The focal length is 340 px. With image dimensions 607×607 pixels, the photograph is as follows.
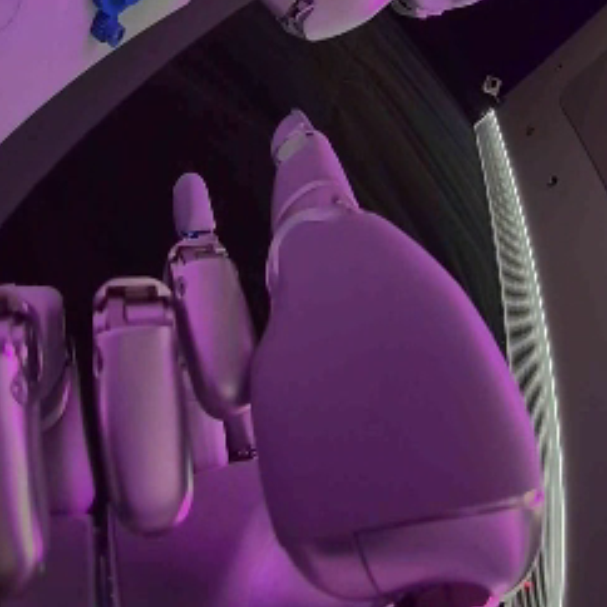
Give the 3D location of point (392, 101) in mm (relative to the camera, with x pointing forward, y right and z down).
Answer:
(1588, 477, -831)

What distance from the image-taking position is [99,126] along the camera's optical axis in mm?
327

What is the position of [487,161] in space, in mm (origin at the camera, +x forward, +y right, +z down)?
(2545, 1601, -935)

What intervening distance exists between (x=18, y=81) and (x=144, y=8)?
0.143m

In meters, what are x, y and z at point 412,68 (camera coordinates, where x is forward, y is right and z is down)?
(1.981, 0.760, -1.249)

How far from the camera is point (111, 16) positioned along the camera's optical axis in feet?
0.584

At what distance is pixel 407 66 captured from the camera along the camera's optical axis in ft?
6.306

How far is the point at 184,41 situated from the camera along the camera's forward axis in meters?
0.441

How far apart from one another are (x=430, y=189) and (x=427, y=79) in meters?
1.026

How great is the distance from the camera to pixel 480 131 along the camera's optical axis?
2692 millimetres

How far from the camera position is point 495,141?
2523mm

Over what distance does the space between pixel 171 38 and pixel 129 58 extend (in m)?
0.116

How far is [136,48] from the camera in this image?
0.309m

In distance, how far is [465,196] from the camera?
6.653 ft

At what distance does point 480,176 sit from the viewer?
2456mm
